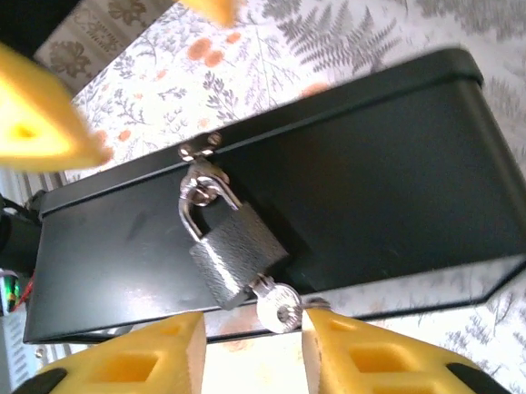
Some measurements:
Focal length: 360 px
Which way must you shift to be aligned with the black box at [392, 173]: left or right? right
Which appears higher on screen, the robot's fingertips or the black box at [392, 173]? the black box at [392, 173]
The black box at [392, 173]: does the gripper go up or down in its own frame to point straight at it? up
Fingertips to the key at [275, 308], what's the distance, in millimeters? 31
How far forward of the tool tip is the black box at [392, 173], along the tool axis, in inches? 2.0
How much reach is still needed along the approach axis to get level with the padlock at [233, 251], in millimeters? 40
